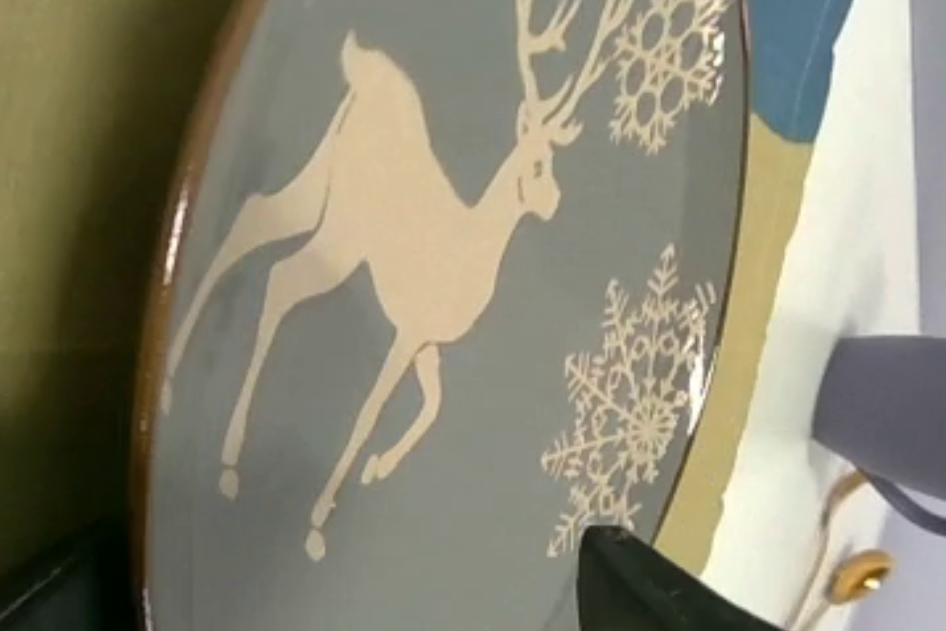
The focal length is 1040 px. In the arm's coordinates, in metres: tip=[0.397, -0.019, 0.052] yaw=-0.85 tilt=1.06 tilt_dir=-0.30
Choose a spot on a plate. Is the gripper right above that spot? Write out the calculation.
Plate: at (450, 278)
Where the gripper would land: (262, 509)
Offset right in the picture ≈ 0.058 m
Offset up in the picture ≈ 0.024 m
Picture right, in the arm's axes = (cos(yaw), sin(yaw)) = (cos(-0.85), sin(-0.85)) = (0.660, -0.751)
Picture up, in the arm's axes = (-sin(yaw), cos(yaw)) = (0.751, 0.660)
Move = offset right × picture right + offset up × picture up = 0.058 × (0.660, -0.751) + 0.024 × (0.751, 0.660) = (0.056, -0.028) m
New position = tip + move = (0.397, -0.019) + (0.056, -0.028) = (0.453, -0.047) m
Length of the move = √(0.056² + (-0.028)²) = 0.063 m
Lined up (within 0.02 m)? 0.063 ≥ 0.02, so no
